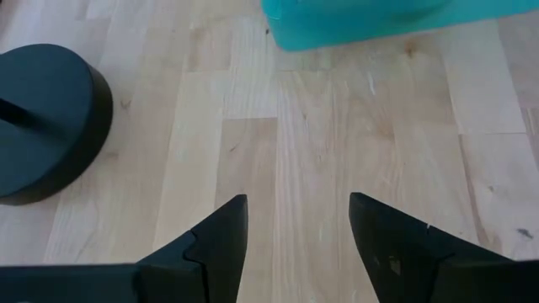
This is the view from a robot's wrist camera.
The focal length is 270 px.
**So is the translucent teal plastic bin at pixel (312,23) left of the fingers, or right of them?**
right

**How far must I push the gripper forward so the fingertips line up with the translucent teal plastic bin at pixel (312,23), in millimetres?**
approx. 147 mm

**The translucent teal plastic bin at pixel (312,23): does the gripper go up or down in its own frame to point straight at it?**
up

